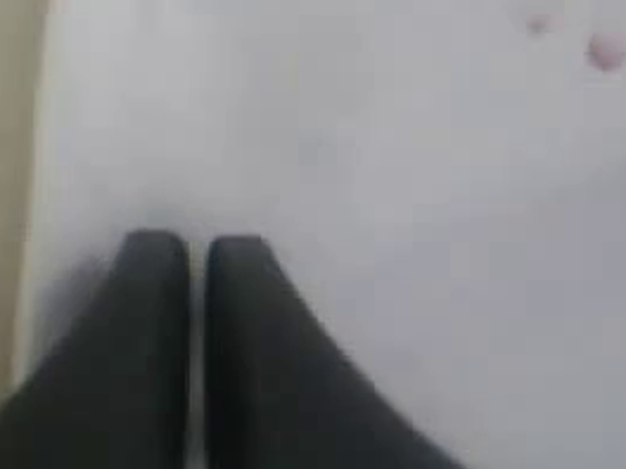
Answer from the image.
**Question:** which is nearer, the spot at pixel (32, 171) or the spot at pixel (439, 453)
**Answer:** spot at pixel (439, 453)

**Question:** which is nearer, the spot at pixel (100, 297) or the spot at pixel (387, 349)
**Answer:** spot at pixel (100, 297)

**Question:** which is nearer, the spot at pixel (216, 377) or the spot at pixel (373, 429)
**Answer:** spot at pixel (373, 429)

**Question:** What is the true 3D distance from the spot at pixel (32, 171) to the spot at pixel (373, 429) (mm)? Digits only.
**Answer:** 52

